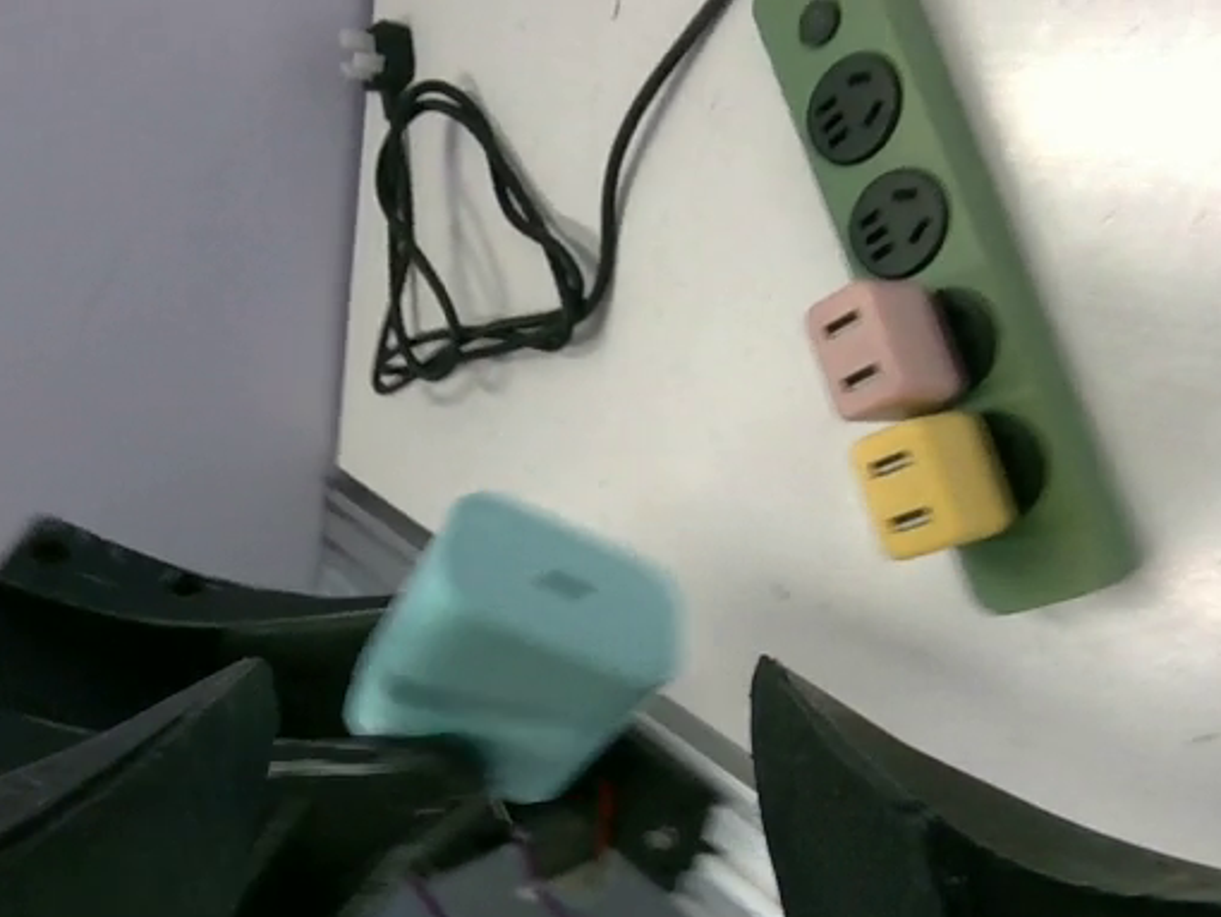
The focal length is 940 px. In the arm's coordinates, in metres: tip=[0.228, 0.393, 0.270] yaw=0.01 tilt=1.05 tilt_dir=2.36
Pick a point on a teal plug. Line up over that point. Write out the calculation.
Teal plug: at (530, 630)
Spot straight below the gripper: (537, 673)
Error right in the image ≈ 0.001 m
Error up in the image ≈ 0.008 m
Image right, in the arm's axes = (cos(yaw), sin(yaw)) = (cos(0.01), sin(0.01)) = (1.000, 0.010)
Image up, in the arm's axes = (-sin(yaw), cos(yaw)) = (-0.010, 1.000)
Move = error right · image right + error up · image up = 0.001 · (1.000, 0.010) + 0.008 · (-0.010, 1.000) = (0.001, 0.008) m
Target = tip + move = (0.228, 0.393) + (0.001, 0.008) = (0.229, 0.401) m
Length of the move = √(0.001² + 0.008²) = 0.008 m
Lined up before the move (within 0.02 m)? 0.008 < 0.02, so yes
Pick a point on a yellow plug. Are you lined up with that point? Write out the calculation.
Yellow plug: at (930, 472)
Spot straight below the gripper: (537, 673)
Error right in the image ≈ -0.030 m, after correcting for the viewing angle (in raw pixels, the point is right of the landing spot)
Error up in the image ≈ 0.018 m
Image right, in the arm's axes = (cos(yaw), sin(yaw)) = (cos(0.01), sin(0.01)) = (1.000, 0.010)
Image up, in the arm's axes = (-sin(yaw), cos(yaw)) = (-0.010, 1.000)
Move = error right · image right + error up · image up = -0.030 · (1.000, 0.010) + 0.018 · (-0.010, 1.000) = (-0.030, 0.018) m
Target = tip + move = (0.228, 0.393) + (-0.030, 0.018) = (0.198, 0.411) m
Length of the move = √((-0.030)² + 0.018²) = 0.035 m
Lined up (within 0.02 m)? 0.035 ≥ 0.02, so no
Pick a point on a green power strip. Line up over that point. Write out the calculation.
Green power strip: at (901, 175)
Spot straight below the gripper: (537, 673)
Error right in the image ≈ -0.073 m, after correcting for the viewing angle (in raw pixels, the point is right of the landing spot)
Error up in the image ≈ 0.112 m
Image right, in the arm's axes = (cos(yaw), sin(yaw)) = (cos(0.01), sin(0.01)) = (1.000, 0.010)
Image up, in the arm's axes = (-sin(yaw), cos(yaw)) = (-0.010, 1.000)
Move = error right · image right + error up · image up = -0.073 · (1.000, 0.010) + 0.112 · (-0.010, 1.000) = (-0.074, 0.111) m
Target = tip + move = (0.228, 0.393) + (-0.074, 0.111) = (0.154, 0.504) m
Length of the move = √((-0.074)² + 0.111²) = 0.133 m
Lined up before the move (within 0.02 m)? 0.133 ≥ 0.02, so no
